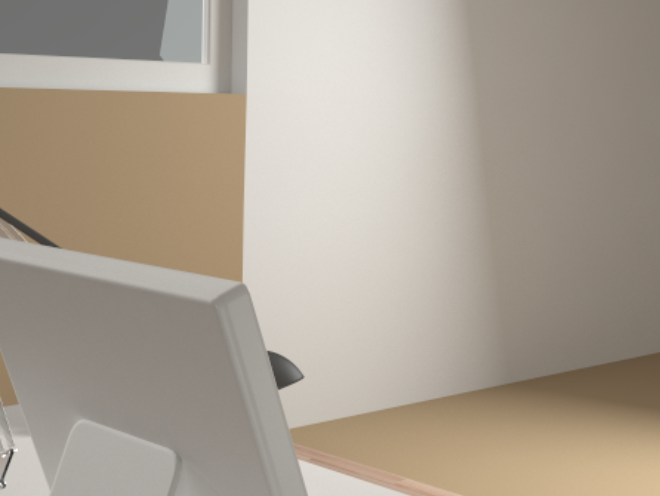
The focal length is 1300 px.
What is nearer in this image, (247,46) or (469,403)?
(247,46)

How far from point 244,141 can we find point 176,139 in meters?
0.30

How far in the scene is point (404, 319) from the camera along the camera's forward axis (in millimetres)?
5569

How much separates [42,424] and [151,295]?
0.38m

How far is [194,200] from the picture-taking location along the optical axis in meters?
4.80

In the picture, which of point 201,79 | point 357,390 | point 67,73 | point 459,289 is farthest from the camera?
point 459,289

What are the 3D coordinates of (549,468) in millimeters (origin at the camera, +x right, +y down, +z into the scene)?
(787, 787, 4658)

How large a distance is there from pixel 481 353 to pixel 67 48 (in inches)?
95.0

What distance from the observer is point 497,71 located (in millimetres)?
5803

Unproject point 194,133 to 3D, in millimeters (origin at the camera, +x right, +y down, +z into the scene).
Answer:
(-488, -416, 4762)

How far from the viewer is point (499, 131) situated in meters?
5.85

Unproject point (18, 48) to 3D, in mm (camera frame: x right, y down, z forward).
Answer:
(-1033, -668, 4405)

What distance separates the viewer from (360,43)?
524 centimetres

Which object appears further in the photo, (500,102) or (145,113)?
(500,102)

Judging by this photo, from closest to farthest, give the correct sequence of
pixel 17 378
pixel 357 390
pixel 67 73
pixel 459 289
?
pixel 17 378, pixel 67 73, pixel 357 390, pixel 459 289

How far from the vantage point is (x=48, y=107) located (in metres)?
4.37

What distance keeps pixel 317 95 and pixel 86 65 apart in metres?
0.97

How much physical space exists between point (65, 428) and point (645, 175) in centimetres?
554

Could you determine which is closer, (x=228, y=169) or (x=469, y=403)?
(x=228, y=169)

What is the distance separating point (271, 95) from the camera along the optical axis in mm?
4973

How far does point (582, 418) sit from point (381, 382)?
0.85 m

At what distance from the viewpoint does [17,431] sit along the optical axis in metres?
2.43

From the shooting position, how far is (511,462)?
473cm
